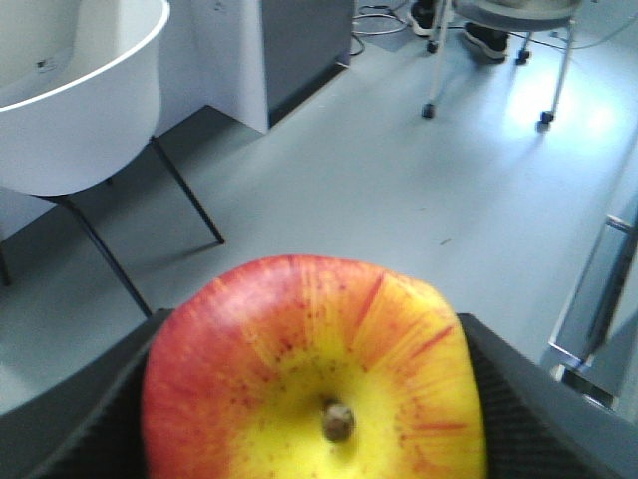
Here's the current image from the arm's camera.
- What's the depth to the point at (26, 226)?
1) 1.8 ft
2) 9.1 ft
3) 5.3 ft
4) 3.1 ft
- 3) 5.3 ft
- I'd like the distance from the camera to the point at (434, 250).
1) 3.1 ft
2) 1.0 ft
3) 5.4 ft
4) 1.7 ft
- 3) 5.4 ft
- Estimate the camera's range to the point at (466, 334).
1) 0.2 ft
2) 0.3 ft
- 2) 0.3 ft
